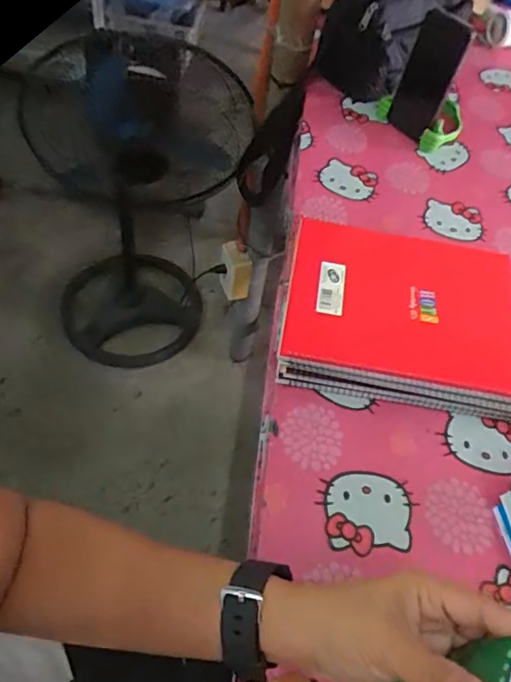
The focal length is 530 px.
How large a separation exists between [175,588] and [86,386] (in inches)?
54.54

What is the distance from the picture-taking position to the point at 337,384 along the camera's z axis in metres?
0.54

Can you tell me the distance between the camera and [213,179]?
114.0cm

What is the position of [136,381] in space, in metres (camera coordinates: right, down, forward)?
(-0.365, 0.125, 1.628)

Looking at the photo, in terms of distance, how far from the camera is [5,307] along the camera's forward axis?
1.64 meters

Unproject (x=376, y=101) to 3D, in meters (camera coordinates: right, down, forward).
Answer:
(0.188, -0.372, 0.828)

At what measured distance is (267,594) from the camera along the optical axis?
1.002 ft

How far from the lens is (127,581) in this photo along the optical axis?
33.3 cm

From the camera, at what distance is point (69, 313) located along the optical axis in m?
1.57

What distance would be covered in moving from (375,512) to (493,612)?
0.734 feet

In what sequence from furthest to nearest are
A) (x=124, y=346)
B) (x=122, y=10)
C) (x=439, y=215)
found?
(x=122, y=10) > (x=124, y=346) > (x=439, y=215)

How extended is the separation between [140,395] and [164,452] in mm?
187

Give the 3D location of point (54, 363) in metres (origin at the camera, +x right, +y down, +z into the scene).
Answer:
(-0.614, 0.068, 1.627)

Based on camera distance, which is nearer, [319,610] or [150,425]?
[319,610]

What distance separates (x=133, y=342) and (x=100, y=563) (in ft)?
3.95

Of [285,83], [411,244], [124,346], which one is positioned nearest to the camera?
[411,244]

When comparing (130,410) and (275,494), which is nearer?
(275,494)

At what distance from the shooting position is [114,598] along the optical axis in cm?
32.9

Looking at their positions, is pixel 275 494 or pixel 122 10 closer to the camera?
pixel 275 494

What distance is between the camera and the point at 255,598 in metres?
0.30

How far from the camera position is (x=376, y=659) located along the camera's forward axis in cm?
26.6

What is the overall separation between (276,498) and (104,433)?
124.0cm

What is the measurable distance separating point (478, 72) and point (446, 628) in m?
0.95
